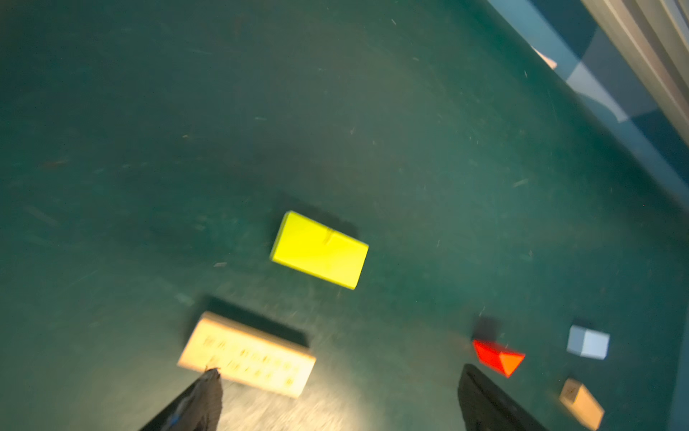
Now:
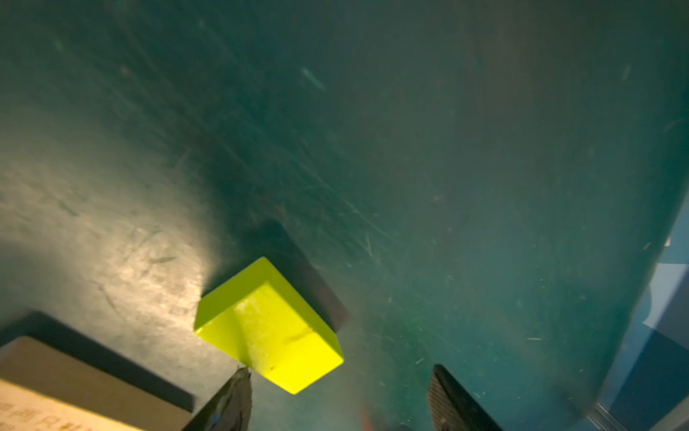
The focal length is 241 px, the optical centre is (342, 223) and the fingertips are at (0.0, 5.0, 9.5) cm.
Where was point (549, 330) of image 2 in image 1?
[525, 170]
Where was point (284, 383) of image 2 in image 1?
[342, 280]
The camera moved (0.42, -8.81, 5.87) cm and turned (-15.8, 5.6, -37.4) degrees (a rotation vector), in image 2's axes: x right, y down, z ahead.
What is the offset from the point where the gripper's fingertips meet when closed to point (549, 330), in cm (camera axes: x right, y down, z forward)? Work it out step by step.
Same point in image 1: (525, 170)
Lens distortion: small, but non-square pixels can throw off triangulation
Estimated depth ≈ 21.7 cm
Right of the camera ≈ 18.7 cm
Down from the camera ≈ 9.0 cm
Offset = (right, down, depth) − fingertips = (18.7, 9.0, 21.7) − (0.0, 5.0, 9.5) = (18.7, 4.0, 12.2) cm
If I closed now, would that point be between the fingertips? no
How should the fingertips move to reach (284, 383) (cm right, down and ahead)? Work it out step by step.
Same point in image 1: (342, 280)
Lens distortion: small
Corrected for the turn = (342, 280) rotated by (15.8, -5.6, 37.4) degrees = (307, 198)
Parallax in y = 198 − 383 = -185 px
Pixels from centre = 198 − 223 = -25 px
Depth = (focal length × move down − pixels from centre × move ahead) ÷ parallax = (241 × (-8.81) − (-25) × 5.87) ÷ (-185) = (-2123.21 − (-146.75)) ÷ (-185) = -1976.46 ÷ (-185) = 10.7 cm
Right of the camera ≈ -2.5 cm
Down from the camera ≈ 6.7 cm
Offset = (right, down, depth) − fingertips = (-2.5, 6.7, 10.7) − (0.0, 5.0, 9.5) = (-2.5, 1.7, 1.2) cm
If I closed now, would that point be between the fingertips? no
